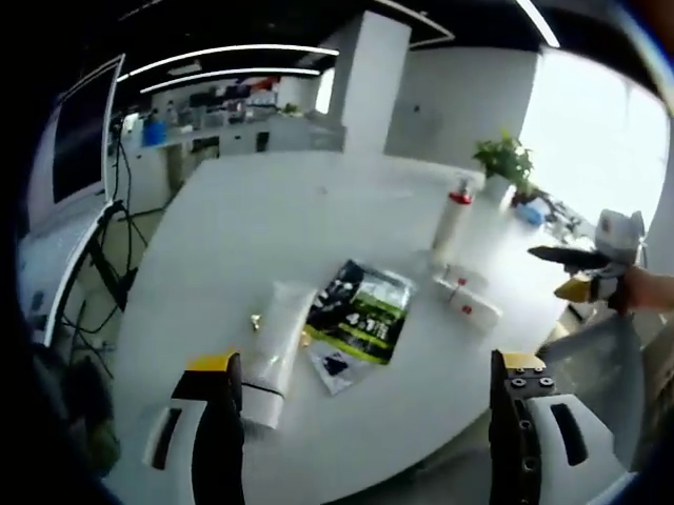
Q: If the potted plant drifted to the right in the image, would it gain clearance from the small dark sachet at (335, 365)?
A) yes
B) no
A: A
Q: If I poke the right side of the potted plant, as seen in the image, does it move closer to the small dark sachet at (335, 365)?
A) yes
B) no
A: A
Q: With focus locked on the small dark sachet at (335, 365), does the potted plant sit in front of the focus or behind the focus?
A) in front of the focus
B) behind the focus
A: B
